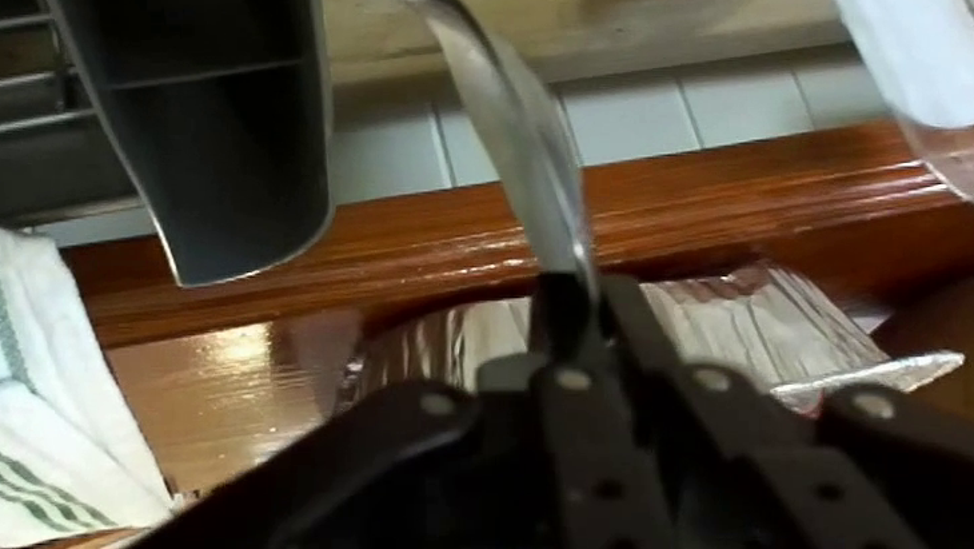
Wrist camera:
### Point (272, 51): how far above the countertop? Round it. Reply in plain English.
Measured up from the countertop, point (272, 51) is at 6 inches.

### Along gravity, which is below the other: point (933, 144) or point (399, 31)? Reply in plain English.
Of point (933, 144) and point (399, 31), point (399, 31) is lower.

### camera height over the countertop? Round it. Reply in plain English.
The camera is 12 inches above the countertop.

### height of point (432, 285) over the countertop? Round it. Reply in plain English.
Relative to the countertop, the height of point (432, 285) is 6 inches.

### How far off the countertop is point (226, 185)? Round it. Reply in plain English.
Measured up from the countertop, point (226, 185) is at 6 inches.

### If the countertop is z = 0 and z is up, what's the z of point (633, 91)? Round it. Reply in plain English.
Point (633, 91) is 0 inches above the countertop.

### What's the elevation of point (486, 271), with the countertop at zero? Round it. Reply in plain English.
Point (486, 271) is 6 inches above the countertop.

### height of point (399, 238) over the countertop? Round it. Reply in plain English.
Relative to the countertop, the height of point (399, 238) is 5 inches.

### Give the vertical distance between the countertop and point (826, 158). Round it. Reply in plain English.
Point (826, 158) is 5 inches above the countertop.

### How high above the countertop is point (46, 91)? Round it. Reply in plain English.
Measured up from the countertop, point (46, 91) is at 3 inches.

